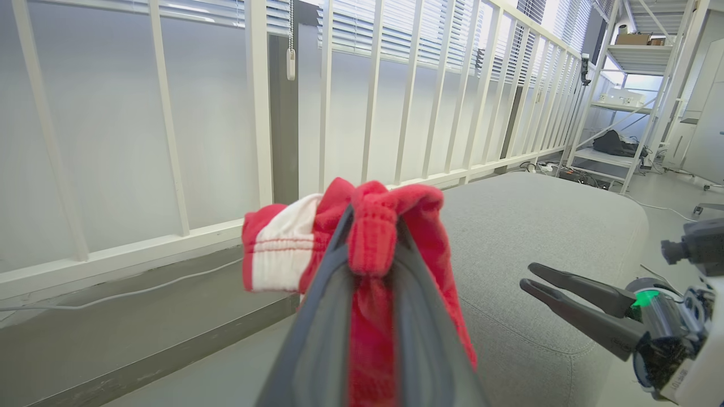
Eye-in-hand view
| depth of the surface at 338,156 | 47 in. |
| depth of the surface at 319,21 | 34 in. |
| depth of the surface at 117,237 | 30 in. |
| depth of the surface at 546,156 | 113 in. |
